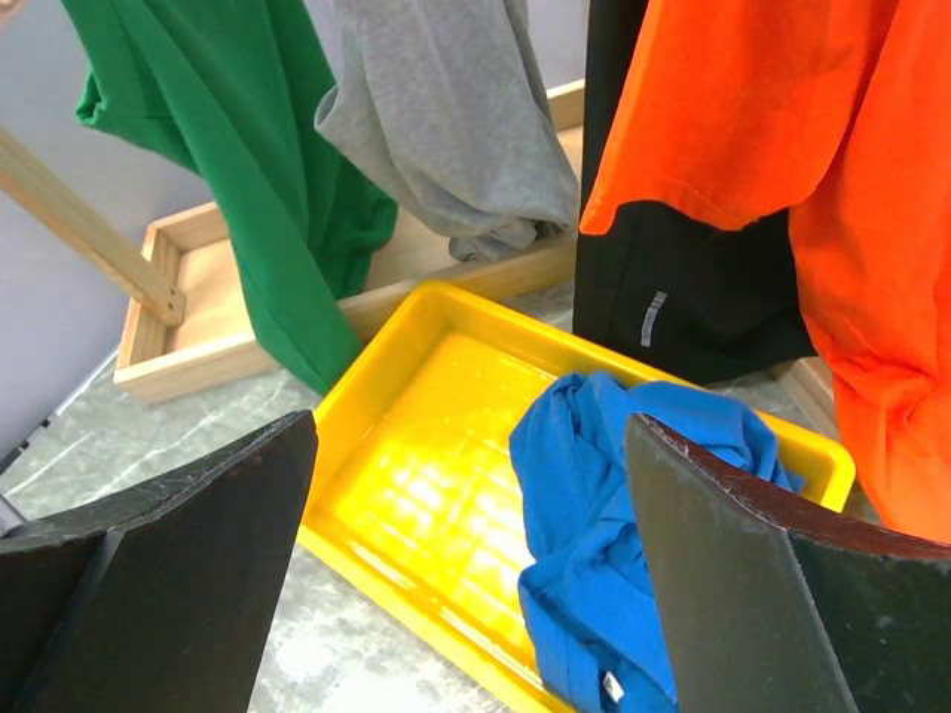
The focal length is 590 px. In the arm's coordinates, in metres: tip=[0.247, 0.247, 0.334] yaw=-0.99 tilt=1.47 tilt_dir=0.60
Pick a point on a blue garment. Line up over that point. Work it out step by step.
Blue garment: at (586, 593)
Where the gripper would land: (590, 620)
Offset right in the image ~ -0.002 m
Offset up in the image ~ 0.017 m
Image right, in the arm's axes = (cos(yaw), sin(yaw)) = (cos(-0.99), sin(-0.99)) = (0.549, -0.836)
Image up, in the arm's axes = (-sin(yaw), cos(yaw)) = (0.836, 0.549)
Move = offset right * image right + offset up * image up = -0.002 * (0.549, -0.836) + 0.017 * (0.836, 0.549) = (0.013, 0.011) m
Target = tip + move = (0.247, 0.247) + (0.013, 0.011) = (0.260, 0.258) m
Distance to move = sqrt(0.013**2 + 0.011**2) = 0.017 m
Lined up already (within 0.02 m)? 0.017 < 0.02, so yes
